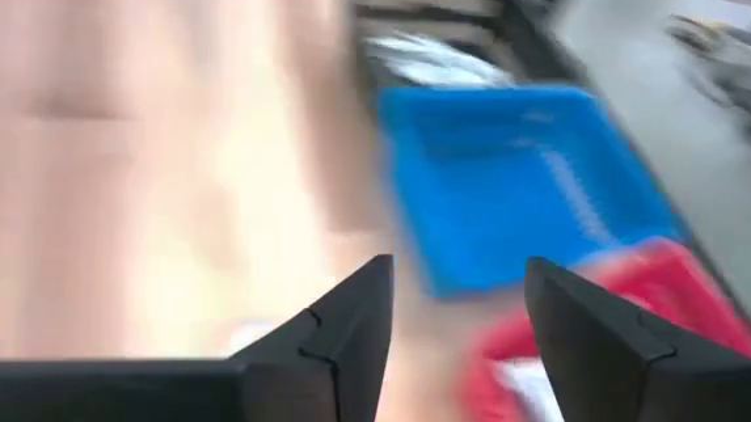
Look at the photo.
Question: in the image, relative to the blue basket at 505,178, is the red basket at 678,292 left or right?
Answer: right

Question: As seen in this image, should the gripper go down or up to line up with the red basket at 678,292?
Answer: down

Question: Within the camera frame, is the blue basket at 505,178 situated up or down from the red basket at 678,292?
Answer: up

